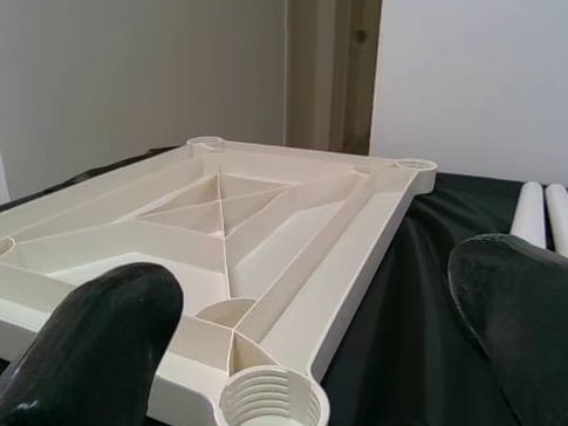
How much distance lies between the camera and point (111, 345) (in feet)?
0.231

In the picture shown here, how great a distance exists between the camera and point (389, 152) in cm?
62.6

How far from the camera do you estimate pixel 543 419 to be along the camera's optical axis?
0.071 metres

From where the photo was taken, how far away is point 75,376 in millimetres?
63

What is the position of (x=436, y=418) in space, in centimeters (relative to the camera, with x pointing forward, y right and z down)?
(22.2, 7.2, 9.7)

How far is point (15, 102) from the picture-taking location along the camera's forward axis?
88.1cm

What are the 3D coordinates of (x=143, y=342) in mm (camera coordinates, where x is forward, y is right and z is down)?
(77, -23, 22)

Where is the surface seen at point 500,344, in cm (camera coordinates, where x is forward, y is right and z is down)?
(8.3, 3.8, 2.3)

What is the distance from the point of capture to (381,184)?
0.572m

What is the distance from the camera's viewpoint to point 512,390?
0.268ft

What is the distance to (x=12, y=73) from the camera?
2.854 feet

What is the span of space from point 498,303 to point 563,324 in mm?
15

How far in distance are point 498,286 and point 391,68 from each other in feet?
1.932

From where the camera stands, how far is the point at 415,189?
0.563 metres
